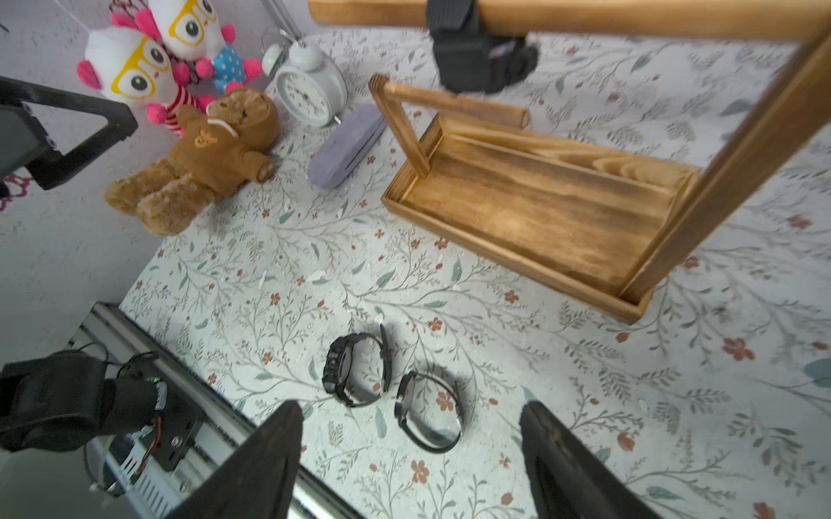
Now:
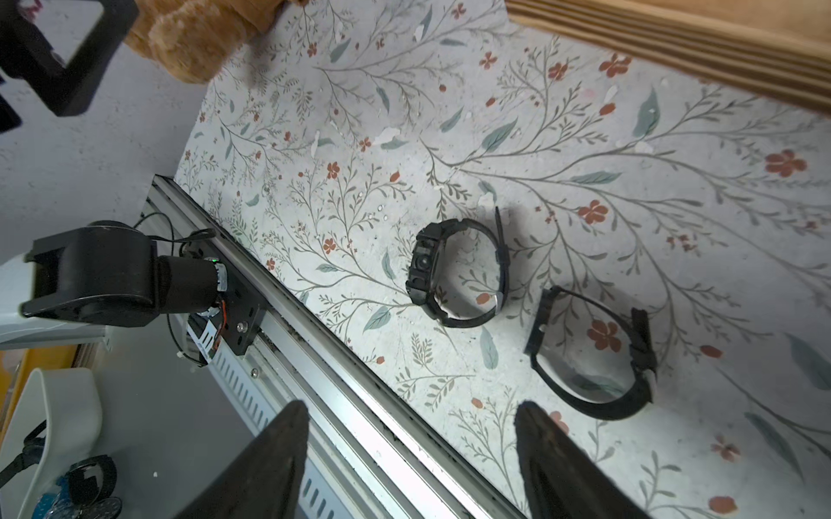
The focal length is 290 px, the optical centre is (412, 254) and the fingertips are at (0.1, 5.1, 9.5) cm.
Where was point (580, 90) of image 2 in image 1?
[426, 255]
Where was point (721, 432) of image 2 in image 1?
[502, 451]
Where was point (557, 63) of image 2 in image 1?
[415, 239]
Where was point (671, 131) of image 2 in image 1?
[467, 279]
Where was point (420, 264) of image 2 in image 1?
[330, 364]
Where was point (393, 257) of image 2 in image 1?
[317, 362]
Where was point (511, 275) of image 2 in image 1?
[393, 368]
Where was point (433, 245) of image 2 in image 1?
[340, 350]
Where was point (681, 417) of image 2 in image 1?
[484, 446]
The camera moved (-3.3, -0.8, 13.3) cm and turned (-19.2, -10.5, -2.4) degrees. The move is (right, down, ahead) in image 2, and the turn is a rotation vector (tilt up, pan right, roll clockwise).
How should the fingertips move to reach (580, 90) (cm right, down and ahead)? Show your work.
Same point in image 1: (426, 255)
Lens distortion: small
Without the rotation = (426, 255) rotated by (19.2, 10.5, 2.4) degrees = (485, 154)
Disparity in x = 485 - 580 = -95 px
Pixels from centre = 485 - 412 = 73 px
Depth = (focal length · move right - pixels from centre · move ahead) / disparity = (290 · (-3.3) - 73 · 13.3) / (-95) = (-957 - 970.9) / (-95) = -1927.9 / (-95) = 20.3 cm
Right of the camera ≈ 11.8 cm
Down from the camera ≈ -10.7 cm
Offset = (right, down, depth) - fingertips = (11.8, -10.7, 20.3) - (0.1, 5.1, 9.5) = (11.7, -15.8, 10.8) cm
Is that point where the fingertips would close? no
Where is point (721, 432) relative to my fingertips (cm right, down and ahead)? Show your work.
Same point in image 1: (502, 451)
Lens distortion: small
Without the rotation = (502, 451) rotated by (19.2, 10.5, 2.4) degrees = (540, 344)
Disparity in x = 540 - 721 = -181 px
Pixels from centre = 540 - 412 = 128 px
Depth = (focal length · move right - pixels from centre · move ahead) / disparity = (290 · (-3.3) - 128 · 13.3) / (-181) = (-957 - 1702.4) / (-181) = -2659.4 / (-181) = 14.7 cm
Right of the camera ≈ 15.7 cm
Down from the camera ≈ 8.4 cm
Offset = (right, down, depth) - fingertips = (15.7, 8.4, 14.7) - (0.1, 5.1, 9.5) = (15.6, 3.3, 5.2) cm
Is that point where the fingertips would close? no
